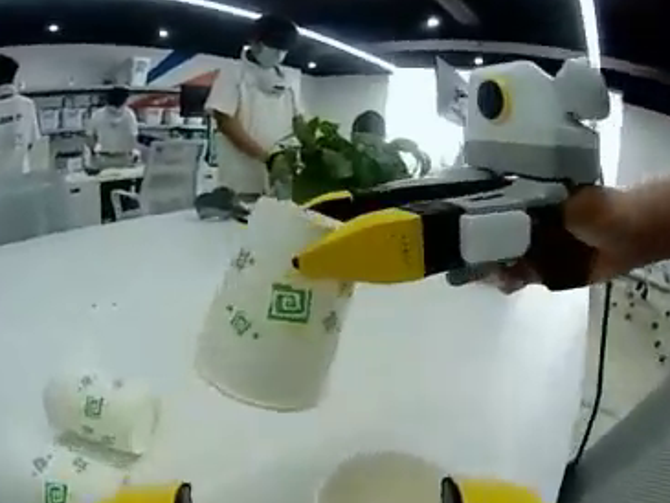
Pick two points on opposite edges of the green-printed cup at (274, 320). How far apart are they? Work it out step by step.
True size: about 8.5 cm
Edge pixels: (248, 402), (310, 214)
Apparent size = sqrt((310 - 248)^2 + (402 - 214)^2) = 198 px
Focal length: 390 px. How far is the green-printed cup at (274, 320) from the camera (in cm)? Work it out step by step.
Depth = focal length * true size / apparent size = 390 * 8.5 / 198 = 16.7 cm
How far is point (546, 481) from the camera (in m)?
0.280
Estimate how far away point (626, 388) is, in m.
1.851
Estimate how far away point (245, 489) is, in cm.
27.0
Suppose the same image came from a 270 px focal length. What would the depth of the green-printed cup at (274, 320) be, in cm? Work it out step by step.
Depth = focal length * true size / apparent size = 270 * 8.5 / 198 = 11.6 cm
